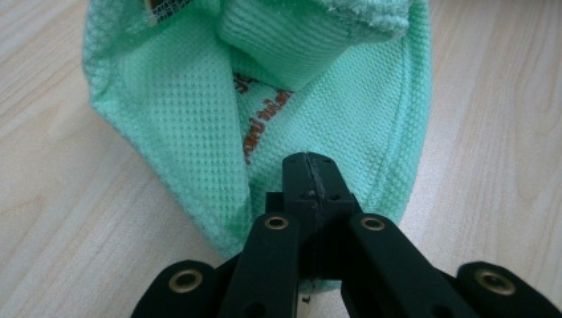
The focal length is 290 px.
Question: How far is the green fabric located at [199, 133] from where the picture was taken?
Answer: Around 91 millimeters.

Question: How far is pixel [398, 207] from where the picture was taken?
Answer: Around 99 millimeters.

Question: How far is pixel [379, 126] from where the picture was taken?
Answer: Around 107 millimeters.

Question: How far is pixel [321, 293] from where the picture was taken?
Answer: Around 87 millimeters.

Question: How far is pixel [537, 56] from where the picture was taken?
Answer: Around 156 millimeters.

Question: How far is pixel [459, 244] from where the picture was taken?
Answer: Around 115 millimeters.

Question: What's the camera's distance to pixel [216, 192]?
Answer: Around 89 millimeters.

